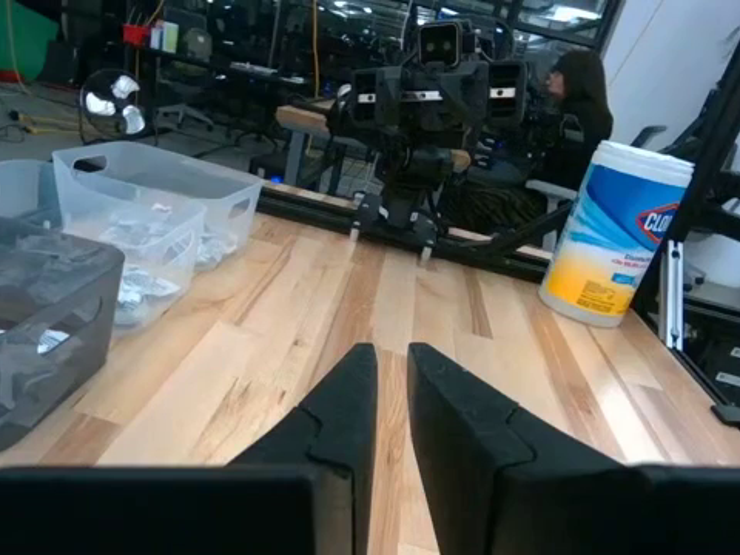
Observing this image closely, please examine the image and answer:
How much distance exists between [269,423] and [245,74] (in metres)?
4.203

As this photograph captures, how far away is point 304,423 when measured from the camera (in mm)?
69

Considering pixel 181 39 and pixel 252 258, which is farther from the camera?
pixel 181 39

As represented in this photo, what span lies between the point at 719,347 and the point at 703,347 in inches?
0.80

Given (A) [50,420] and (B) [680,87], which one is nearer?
(A) [50,420]

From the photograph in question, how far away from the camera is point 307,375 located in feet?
1.300

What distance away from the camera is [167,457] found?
0.944 feet

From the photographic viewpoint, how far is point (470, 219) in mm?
2347

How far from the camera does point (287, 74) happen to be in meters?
4.088

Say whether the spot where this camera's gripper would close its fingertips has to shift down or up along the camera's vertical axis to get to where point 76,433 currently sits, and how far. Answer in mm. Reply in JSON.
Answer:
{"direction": "down", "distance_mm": 73}

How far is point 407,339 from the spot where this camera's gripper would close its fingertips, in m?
0.383

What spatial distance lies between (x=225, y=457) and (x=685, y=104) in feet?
16.147

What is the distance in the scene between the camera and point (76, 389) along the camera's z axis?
0.319 meters

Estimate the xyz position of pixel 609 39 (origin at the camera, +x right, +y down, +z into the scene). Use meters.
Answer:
(1.978, -1.970, 4.198)

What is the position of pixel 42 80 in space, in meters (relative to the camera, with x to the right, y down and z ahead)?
(-2.996, -1.798, 4.410)

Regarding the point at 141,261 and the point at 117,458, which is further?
the point at 141,261

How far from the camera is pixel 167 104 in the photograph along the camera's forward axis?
4.399 meters

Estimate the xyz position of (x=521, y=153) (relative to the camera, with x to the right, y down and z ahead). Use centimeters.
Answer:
(66.3, -54.4, 222.1)

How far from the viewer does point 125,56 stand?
3.959 meters

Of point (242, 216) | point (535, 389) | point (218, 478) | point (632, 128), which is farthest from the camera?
point (632, 128)

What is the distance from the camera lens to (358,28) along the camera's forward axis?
3.986 m

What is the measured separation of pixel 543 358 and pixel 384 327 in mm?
169

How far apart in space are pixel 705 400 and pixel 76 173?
2.295ft

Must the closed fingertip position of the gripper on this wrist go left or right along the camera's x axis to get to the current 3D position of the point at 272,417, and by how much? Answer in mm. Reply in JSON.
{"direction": "left", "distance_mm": 73}

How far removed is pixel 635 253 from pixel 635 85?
4.369 metres

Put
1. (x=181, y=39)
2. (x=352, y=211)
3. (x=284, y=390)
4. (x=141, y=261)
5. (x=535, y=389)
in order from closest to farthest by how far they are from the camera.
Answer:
(x=284, y=390) → (x=141, y=261) → (x=535, y=389) → (x=352, y=211) → (x=181, y=39)

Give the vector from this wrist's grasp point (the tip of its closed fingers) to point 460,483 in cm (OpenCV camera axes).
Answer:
(0.8, 1.0, -3.7)
